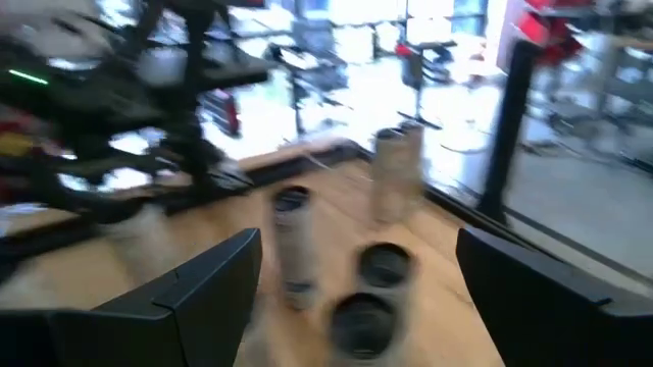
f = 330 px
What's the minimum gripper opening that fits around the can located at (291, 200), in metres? 0.042 metres.
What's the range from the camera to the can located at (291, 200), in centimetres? 37.1 centimetres.
